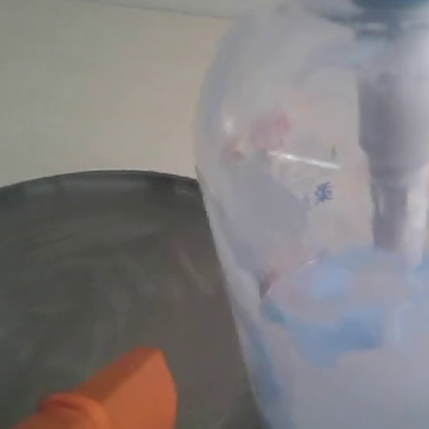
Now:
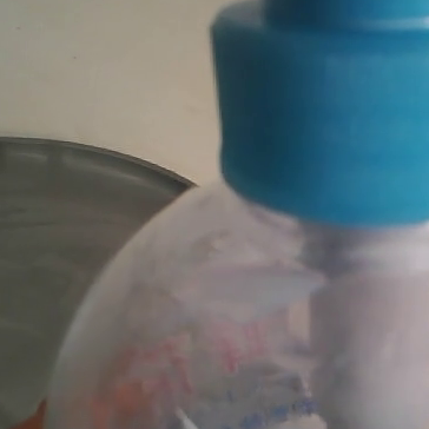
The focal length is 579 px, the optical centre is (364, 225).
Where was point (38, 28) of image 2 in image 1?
[15, 104]
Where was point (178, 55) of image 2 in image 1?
[135, 91]
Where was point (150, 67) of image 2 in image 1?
[114, 105]
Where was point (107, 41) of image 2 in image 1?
[74, 98]
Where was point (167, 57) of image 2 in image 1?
[126, 94]
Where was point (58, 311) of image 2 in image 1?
[87, 280]
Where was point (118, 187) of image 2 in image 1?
[110, 188]
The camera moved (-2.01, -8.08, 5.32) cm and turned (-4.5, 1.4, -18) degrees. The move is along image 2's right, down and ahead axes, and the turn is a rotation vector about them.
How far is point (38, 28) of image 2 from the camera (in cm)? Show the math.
Match in image 1: (15, 104)
Lens distortion: too large to triangulate
Estimated depth ≈ 38.5 cm
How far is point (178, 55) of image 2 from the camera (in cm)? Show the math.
Match in image 1: (135, 91)
Lens distortion: small
With the camera's turn undone = (135, 91) rotated by (4.5, -1.4, 18) degrees = (174, -28)
Disparity in y = -28 − 55 = -83 px
Pixels from centre = -28 − 225 = -253 px
Depth = (focal length × move down − pixels from centre × move ahead) ÷ disparity = (579 × (-8.08) − (-253) × 5.32) ÷ (-83) = (-4678.32 − (-1345.96)) ÷ (-83) = -3332.36 ÷ (-83) = 40.1 cm
